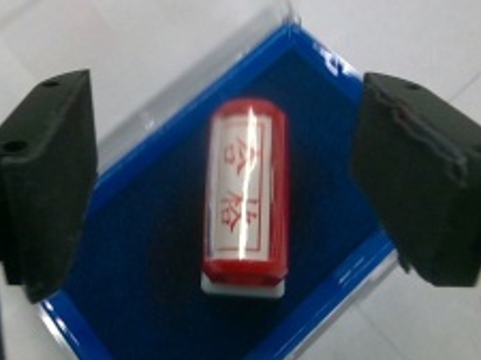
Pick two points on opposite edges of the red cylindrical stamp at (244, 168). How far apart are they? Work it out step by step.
Real span ≈ 5.8 cm
Edge pixels: (244, 99), (244, 294)
Apparent span = 294 - 99 = 195 px
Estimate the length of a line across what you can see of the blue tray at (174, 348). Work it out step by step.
Real span ≈ 8.1 cm
Edge pixels: (141, 143), (317, 327)
Apparent span = √((317 - 141)² + (327 - 143)²) = 255 px
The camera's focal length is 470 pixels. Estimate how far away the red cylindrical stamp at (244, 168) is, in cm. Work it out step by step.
Depth = focal length · real span / apparent span = 470 · 5.8 / 195 = 14.0 cm
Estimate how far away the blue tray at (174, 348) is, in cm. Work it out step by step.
Depth = focal length · real span / apparent span = 470 · 8.1 / 255 = 14.9 cm
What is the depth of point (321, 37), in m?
0.19
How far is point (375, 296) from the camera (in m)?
0.15
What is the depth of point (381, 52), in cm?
18.5
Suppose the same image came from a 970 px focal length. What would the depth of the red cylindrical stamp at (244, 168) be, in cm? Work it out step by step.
Depth = focal length · real span / apparent span = 970 · 5.8 / 195 = 28.9 cm
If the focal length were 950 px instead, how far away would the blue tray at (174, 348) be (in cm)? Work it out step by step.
Depth = focal length · real span / apparent span = 950 · 8.1 / 255 = 30.2 cm
